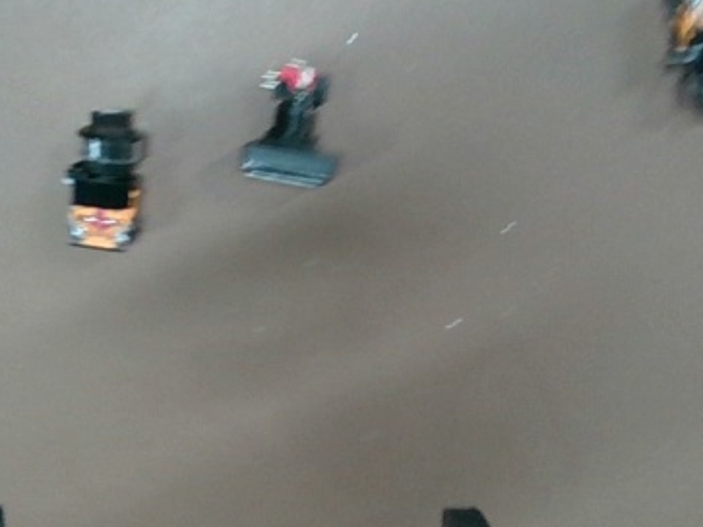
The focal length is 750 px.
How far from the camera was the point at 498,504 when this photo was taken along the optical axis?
0.523 meters

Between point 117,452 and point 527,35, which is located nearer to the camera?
point 527,35

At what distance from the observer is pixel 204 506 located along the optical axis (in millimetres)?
502

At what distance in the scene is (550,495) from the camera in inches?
20.67

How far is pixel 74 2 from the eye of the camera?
1.296 ft

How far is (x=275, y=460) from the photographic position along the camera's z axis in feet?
1.628

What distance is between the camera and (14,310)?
0.444 m

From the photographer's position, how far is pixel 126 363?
1.520 feet

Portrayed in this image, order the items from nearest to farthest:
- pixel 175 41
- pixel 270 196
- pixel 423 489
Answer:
1. pixel 175 41
2. pixel 270 196
3. pixel 423 489

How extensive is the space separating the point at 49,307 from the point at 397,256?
217mm

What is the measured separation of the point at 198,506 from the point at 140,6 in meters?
0.324

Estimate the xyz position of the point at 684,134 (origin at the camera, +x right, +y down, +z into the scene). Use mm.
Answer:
(189, -74, 455)

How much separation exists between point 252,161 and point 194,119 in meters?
0.046

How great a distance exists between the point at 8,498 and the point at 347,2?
389 millimetres

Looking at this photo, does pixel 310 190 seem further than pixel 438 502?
No

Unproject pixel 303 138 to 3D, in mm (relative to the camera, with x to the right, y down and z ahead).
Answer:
(-28, -69, 417)

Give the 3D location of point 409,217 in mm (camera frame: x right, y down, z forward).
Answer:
(33, -27, 453)

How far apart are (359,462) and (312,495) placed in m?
0.040

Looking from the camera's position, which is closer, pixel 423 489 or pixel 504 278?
pixel 504 278

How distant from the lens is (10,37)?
39.6 centimetres

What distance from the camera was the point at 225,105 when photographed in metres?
0.421

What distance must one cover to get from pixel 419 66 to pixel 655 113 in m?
0.139

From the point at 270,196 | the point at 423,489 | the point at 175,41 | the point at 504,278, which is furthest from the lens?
the point at 423,489
